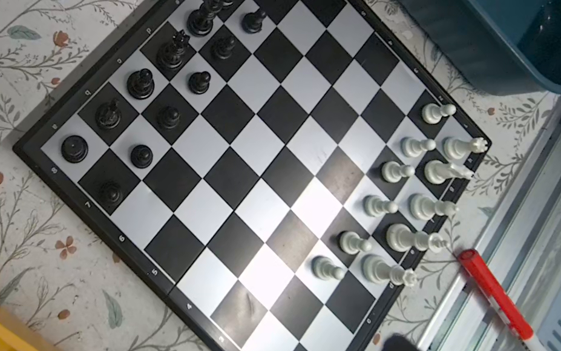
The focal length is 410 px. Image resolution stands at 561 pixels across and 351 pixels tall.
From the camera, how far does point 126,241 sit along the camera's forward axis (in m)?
0.269

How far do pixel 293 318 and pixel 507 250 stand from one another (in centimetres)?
22.3

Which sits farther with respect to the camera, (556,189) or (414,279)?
(556,189)

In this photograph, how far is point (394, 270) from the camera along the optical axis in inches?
13.00

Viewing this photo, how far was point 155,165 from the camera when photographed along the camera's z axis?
0.917 feet

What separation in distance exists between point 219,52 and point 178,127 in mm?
62

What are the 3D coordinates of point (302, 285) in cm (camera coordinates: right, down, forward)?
(1.2, 7.5, 32.7)

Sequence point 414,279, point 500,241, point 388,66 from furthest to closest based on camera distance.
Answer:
point 500,241 → point 388,66 → point 414,279

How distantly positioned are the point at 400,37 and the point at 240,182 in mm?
206

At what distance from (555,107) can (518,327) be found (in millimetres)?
203

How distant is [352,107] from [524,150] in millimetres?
195

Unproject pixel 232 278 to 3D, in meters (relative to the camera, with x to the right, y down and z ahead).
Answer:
(-0.037, 0.068, 0.303)

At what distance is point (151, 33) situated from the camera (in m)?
0.281

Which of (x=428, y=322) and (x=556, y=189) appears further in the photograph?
(x=556, y=189)

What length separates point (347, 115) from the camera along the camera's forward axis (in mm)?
351

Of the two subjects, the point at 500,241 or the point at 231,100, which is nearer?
the point at 231,100

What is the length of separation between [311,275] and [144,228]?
0.130 meters

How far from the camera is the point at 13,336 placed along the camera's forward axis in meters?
0.194

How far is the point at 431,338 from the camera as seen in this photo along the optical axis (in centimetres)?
39.7

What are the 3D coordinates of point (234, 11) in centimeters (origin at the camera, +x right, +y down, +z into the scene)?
(-3.6, -12.1, 31.1)

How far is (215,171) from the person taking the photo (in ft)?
0.981

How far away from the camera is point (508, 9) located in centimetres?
45.2

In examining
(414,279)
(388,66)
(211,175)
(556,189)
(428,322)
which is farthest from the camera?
(556,189)
